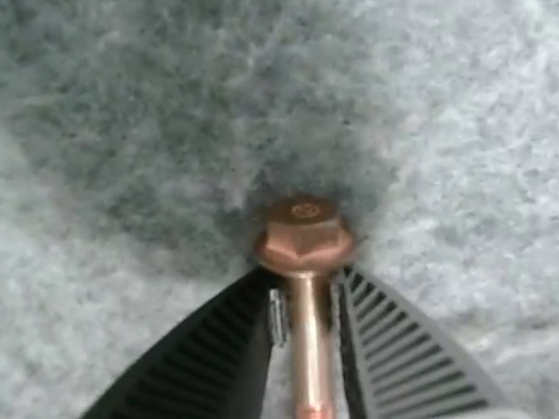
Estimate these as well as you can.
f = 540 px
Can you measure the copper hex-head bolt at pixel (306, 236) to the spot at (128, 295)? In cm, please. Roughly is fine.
4
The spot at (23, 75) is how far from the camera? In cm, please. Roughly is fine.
10
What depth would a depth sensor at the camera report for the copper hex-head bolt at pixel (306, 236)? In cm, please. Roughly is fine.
10
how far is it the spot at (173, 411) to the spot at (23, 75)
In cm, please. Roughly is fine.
6
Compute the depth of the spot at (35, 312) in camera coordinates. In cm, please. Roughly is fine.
11
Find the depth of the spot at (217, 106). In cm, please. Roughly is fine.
10
